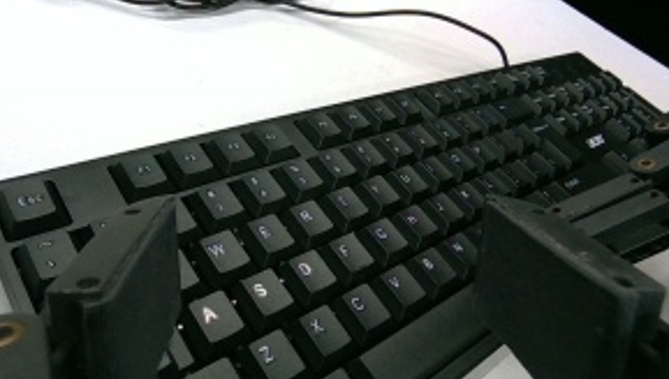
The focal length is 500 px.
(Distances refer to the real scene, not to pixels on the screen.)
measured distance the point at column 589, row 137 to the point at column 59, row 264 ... 30 centimeters
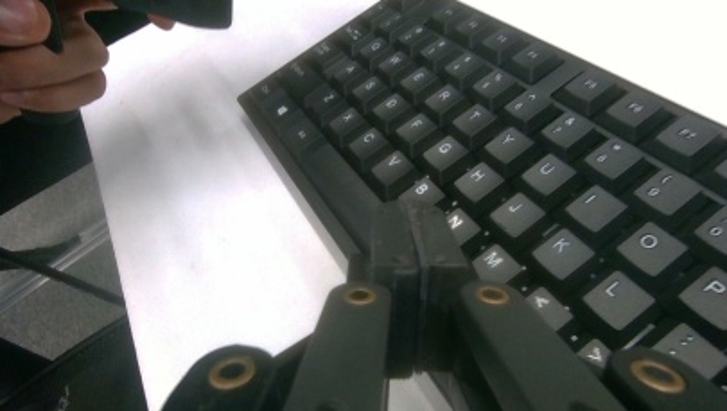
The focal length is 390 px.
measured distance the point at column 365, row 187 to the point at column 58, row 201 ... 153 centimeters
